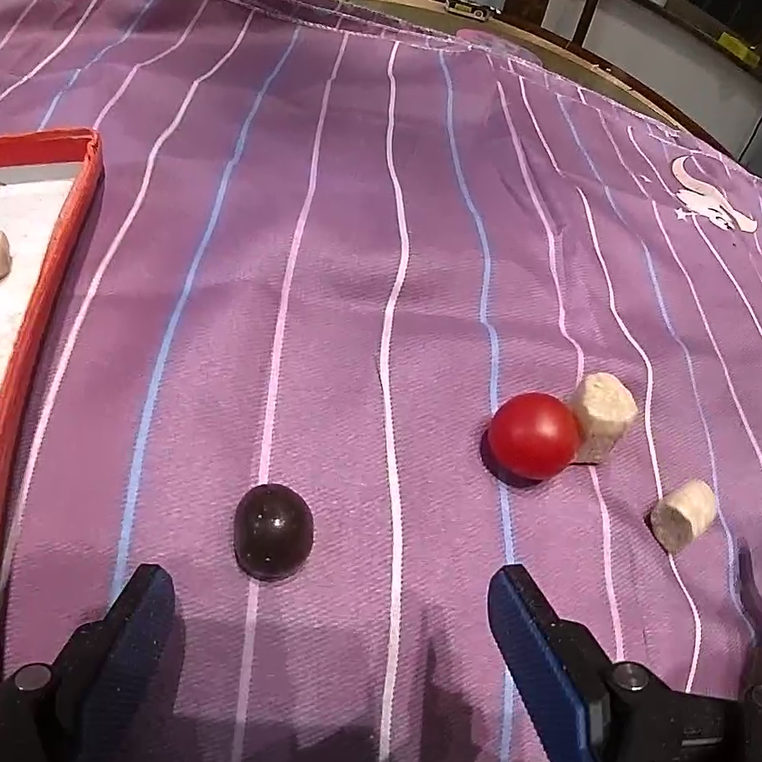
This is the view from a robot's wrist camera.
### What's the minimum gripper opening that fits around the dark grape near (x=273, y=531) in millimeters? Roughly is fine. Digits only.
24

### Distance, the dark grape near (x=273, y=531) to the red tray near (x=33, y=339) in millimeters? Roughly is fine. Digits only.
108

